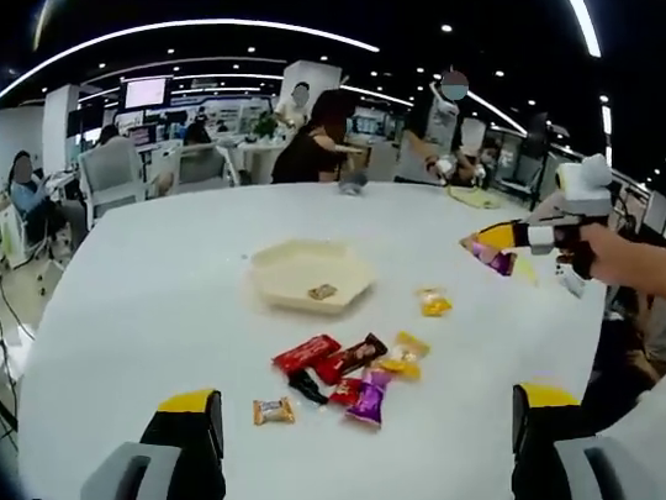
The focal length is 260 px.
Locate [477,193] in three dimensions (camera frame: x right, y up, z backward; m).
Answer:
(0.935, 0.389, -1.498)

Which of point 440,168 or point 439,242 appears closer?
point 439,242

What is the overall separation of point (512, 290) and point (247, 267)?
57.4 centimetres

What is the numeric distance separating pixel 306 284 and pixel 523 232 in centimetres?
34.0

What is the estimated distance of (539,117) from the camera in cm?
133.3

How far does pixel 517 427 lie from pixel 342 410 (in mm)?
214

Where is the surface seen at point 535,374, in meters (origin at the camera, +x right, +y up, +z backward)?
(0.305, -0.187, -0.274)

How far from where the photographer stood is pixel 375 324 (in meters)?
0.374

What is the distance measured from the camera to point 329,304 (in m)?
0.370

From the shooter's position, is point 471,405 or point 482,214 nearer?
point 471,405

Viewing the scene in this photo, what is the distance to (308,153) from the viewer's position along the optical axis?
44.99 inches

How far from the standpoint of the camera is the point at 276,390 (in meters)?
0.258

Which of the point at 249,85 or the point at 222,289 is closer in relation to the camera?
the point at 222,289

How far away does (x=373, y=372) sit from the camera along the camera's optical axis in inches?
10.99

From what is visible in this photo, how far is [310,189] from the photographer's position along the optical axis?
1.043m

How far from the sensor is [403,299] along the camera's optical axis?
1.431 ft

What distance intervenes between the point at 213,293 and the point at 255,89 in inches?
250.09

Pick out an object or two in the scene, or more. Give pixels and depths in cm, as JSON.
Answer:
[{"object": "shallow cream hexagonal tray", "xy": [299, 273], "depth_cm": 46.9}, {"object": "round white table", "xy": [146, 298], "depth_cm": 36.3}]
